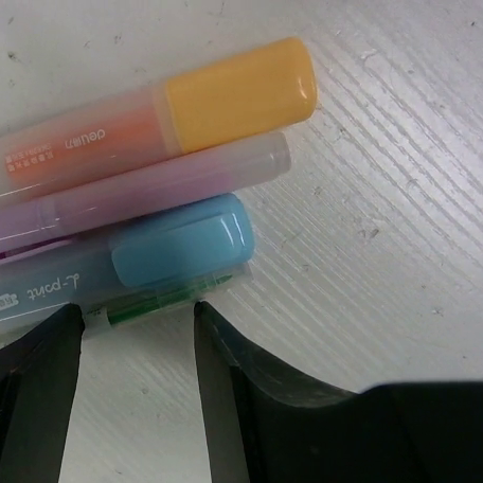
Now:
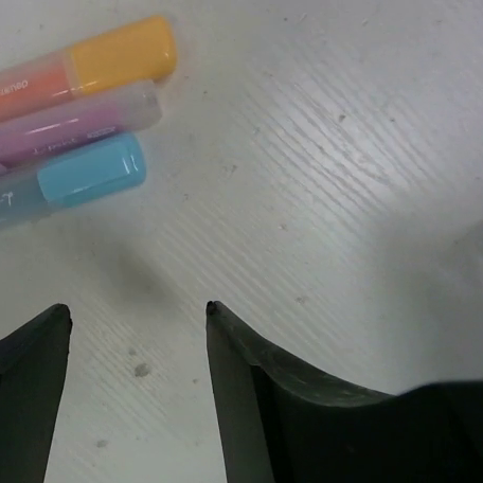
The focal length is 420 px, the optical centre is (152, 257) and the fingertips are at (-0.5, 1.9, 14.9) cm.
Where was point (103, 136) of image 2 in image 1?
[201, 200]
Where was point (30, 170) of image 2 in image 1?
[102, 243]
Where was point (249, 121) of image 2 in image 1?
[402, 169]
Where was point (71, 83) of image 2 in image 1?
[166, 135]
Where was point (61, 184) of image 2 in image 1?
[144, 270]
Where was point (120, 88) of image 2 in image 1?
[235, 144]
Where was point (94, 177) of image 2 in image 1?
[188, 258]
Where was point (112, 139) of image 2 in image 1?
[212, 202]
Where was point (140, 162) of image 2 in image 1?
[248, 232]
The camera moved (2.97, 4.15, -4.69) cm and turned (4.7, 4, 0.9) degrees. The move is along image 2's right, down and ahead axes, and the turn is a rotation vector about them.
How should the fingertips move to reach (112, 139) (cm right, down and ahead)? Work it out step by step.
Match in image 1: (212, 202)
Lens distortion: small
Without the rotation = (212, 202) rotated by (-4.7, -4, -0.9) degrees = (181, 236)
Shift in y = 236 − 139 = 97 px
Pixels from centre = 236 − 257 = -21 px
Depth = (focal length × move down − pixels from centre × move ahead) ÷ shift = (420 × 4.15 − (-21) × (-4.69)) ÷ 97 = (1743 − 98.49) ÷ 97 = 1644.51 ÷ 97 = 17.0 cm
Right of the camera = (x − centre x) × depth ÷ focal length = (112 − 152) × 17.0 ÷ 420 = -1.6 cm
Down from the camera = (y − centre y) × depth ÷ focal length = (139 − 257) × 17.0 ÷ 420 = -4.8 cm
Offset = (right, down, depth) − fingertips = (-1.6, -4.8, 17.0) − (-0.5, 1.9, 14.9) = (-1.1, -6.7, 2.1) cm
If I closed now, would that point be between the fingertips? no
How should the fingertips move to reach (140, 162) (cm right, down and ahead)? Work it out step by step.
Match in image 1: (248, 232)
Lens distortion: small
Without the rotation = (248, 232) rotated by (-4.7, -4, -0.9) degrees = (217, 265)
Shift in y = 265 − 162 = 103 px
Pixels from centre = 265 − 257 = 8 px
Depth = (focal length × move down − pixels from centre × move ahead) ÷ shift = (420 × 4.15 − 8 × (-4.69)) ÷ 103 = (1743 − (-37.52)) ÷ 103 = 1780.52 ÷ 103 = 17.3 cm
Right of the camera = (x − centre x) × depth ÷ focal length = (140 − 152) × 17.3 ÷ 420 = -0.5 cm
Down from the camera = (y − centre y) × depth ÷ focal length = (162 − 257) × 17.3 ÷ 420 = -3.9 cm
Offset = (right, down, depth) − fingertips = (-0.5, -3.9, 17.3) − (-0.5, 1.9, 14.9) = (0.0, -5.8, 2.4) cm
If I closed now, would that point be between the fingertips? no
